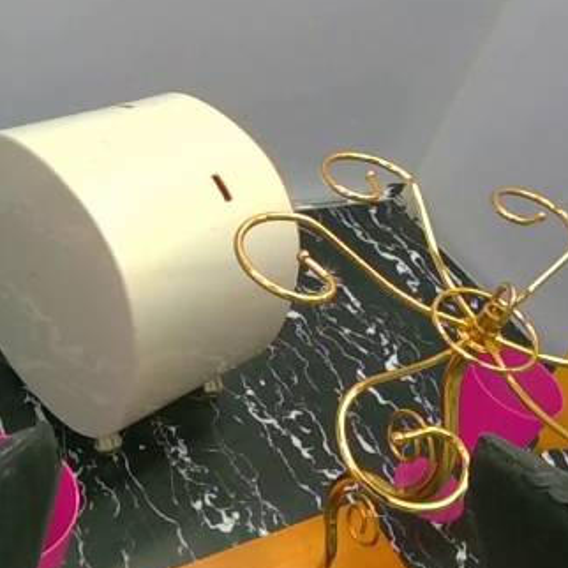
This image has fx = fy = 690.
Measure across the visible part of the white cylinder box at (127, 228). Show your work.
True span ≈ 22.2 cm
Endpoints: (102, 110), (166, 403)
Apparent span = sqrt((166 - 102)^2 + (403 - 110)^2) = 300 px
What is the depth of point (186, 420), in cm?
65.1
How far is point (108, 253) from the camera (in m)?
0.43
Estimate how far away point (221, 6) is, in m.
0.71
